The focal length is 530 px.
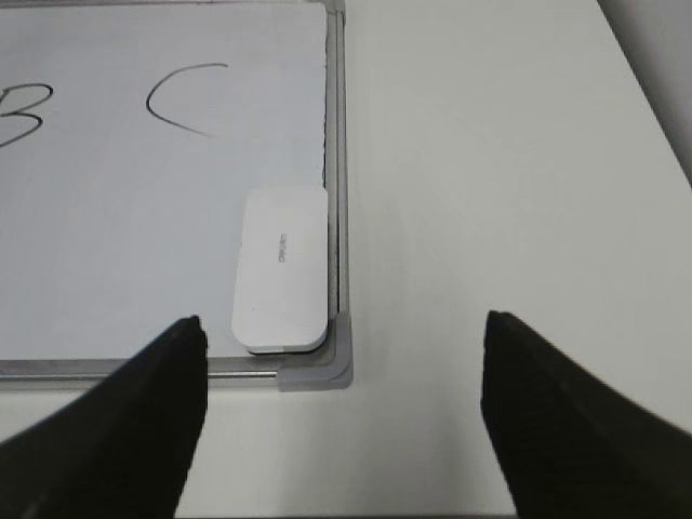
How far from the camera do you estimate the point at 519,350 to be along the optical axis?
0.329 feet

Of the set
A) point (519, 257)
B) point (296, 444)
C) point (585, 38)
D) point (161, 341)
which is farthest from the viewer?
point (585, 38)

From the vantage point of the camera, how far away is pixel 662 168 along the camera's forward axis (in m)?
0.438

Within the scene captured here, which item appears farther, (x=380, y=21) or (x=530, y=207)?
(x=380, y=21)

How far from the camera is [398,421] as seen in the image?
325mm

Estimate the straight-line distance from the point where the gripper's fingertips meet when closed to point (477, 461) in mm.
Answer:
229

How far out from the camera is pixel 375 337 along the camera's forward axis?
0.357 m

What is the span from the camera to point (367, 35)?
1.826 feet

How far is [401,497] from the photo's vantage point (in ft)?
0.985

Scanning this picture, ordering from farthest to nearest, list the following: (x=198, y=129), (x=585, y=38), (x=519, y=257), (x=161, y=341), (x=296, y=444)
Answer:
(x=585, y=38), (x=198, y=129), (x=519, y=257), (x=296, y=444), (x=161, y=341)

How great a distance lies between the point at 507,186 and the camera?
0.432 meters

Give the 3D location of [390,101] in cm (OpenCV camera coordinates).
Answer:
(4.0, -13.0, 49.6)

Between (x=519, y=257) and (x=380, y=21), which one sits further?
(x=380, y=21)

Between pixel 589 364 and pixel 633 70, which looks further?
pixel 633 70

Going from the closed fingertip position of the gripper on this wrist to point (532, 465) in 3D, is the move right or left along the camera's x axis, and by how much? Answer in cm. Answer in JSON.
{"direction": "right", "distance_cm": 3.4}

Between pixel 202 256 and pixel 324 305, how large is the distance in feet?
0.368

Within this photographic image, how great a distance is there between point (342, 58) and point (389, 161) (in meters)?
0.143

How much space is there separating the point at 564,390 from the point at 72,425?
75mm

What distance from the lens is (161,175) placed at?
441 millimetres

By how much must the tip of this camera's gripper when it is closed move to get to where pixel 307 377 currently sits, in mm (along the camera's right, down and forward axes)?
(-24, 59, 205)

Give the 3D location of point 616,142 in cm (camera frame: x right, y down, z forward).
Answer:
(22.9, -8.4, 45.7)

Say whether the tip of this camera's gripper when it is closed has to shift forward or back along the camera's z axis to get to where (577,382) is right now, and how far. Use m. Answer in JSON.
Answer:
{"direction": "back", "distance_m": 0.031}

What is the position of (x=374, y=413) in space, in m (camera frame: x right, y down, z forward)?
(0.016, 0.107, 0.328)

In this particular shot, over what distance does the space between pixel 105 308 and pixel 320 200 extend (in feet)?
0.550

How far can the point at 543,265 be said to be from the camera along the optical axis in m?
0.387

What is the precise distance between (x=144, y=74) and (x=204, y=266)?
243mm

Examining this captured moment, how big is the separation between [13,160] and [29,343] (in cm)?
18.4
